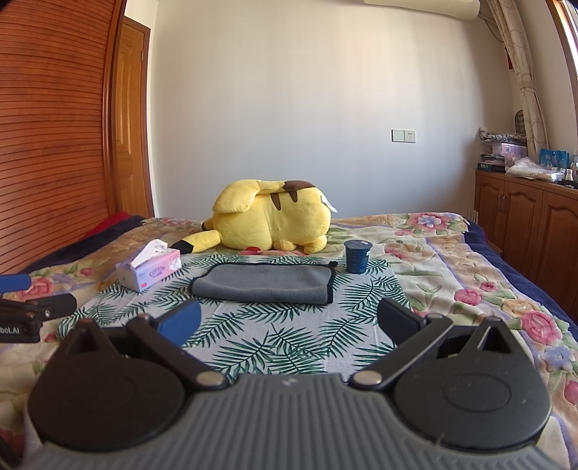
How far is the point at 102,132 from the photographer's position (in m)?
0.83

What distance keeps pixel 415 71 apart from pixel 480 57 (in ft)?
1.99

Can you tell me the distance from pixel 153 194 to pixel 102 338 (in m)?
2.15

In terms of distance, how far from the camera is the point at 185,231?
0.99 meters

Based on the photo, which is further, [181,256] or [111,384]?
[181,256]

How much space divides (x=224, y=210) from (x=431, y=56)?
1729mm

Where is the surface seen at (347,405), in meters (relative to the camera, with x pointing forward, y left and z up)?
(0.048, -0.012, -0.036)

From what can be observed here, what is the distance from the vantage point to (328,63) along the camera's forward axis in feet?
4.83

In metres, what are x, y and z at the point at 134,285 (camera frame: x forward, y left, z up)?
(0.509, 0.343, -0.106)

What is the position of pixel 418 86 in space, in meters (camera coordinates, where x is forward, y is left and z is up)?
(1.423, -0.845, 0.998)

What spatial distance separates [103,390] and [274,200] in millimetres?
787

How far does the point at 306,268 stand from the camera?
599mm

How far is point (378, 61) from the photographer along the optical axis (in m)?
1.42

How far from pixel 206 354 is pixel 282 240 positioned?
1.644 ft

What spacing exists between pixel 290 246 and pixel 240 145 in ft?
3.86

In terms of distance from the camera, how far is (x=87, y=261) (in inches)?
24.91

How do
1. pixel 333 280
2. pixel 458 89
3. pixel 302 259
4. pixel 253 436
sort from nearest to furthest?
pixel 253 436 < pixel 333 280 < pixel 302 259 < pixel 458 89

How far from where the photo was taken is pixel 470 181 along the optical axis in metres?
1.54

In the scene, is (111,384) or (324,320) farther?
(324,320)

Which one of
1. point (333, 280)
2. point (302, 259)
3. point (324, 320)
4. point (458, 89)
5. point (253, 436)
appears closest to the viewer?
point (253, 436)

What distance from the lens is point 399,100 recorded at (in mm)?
1479

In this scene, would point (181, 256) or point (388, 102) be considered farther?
point (388, 102)

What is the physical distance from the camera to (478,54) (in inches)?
48.36
